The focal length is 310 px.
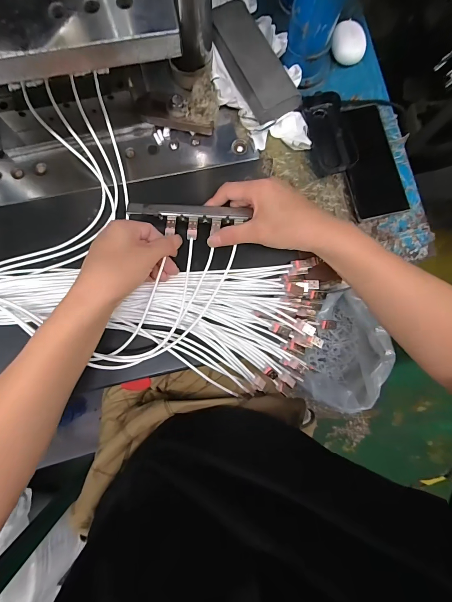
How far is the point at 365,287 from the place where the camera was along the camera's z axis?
0.348 meters

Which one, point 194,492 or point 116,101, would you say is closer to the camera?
point 194,492

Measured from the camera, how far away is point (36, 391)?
0.934 feet

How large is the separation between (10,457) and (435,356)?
434mm

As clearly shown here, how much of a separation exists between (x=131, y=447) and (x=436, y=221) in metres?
1.254

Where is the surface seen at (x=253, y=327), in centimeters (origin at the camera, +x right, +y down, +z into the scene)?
(3.5, 3.2, 38.9)

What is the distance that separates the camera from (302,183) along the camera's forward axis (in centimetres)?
41.8

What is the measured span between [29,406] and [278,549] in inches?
9.56

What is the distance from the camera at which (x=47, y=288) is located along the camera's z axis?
0.369 m

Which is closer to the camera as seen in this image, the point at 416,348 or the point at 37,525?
the point at 416,348

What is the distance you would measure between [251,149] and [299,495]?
0.414m

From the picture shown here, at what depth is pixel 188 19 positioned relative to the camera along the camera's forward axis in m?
0.331

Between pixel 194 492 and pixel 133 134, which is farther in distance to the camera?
pixel 133 134

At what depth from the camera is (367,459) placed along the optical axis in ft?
4.272

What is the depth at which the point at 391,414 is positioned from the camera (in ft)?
4.123

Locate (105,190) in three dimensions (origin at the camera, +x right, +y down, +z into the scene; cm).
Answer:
(-15.3, -14.1, 38.8)

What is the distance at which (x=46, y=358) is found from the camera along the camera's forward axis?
28.0 cm

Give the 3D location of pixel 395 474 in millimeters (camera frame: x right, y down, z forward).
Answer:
(671, 685, 1231)

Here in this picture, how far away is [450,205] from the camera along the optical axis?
3.975 feet

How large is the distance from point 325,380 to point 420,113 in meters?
1.246

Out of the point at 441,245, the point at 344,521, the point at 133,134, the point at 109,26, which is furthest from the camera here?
the point at 441,245

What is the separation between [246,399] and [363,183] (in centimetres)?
37.3

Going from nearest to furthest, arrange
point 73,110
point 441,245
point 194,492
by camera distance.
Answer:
point 194,492, point 73,110, point 441,245
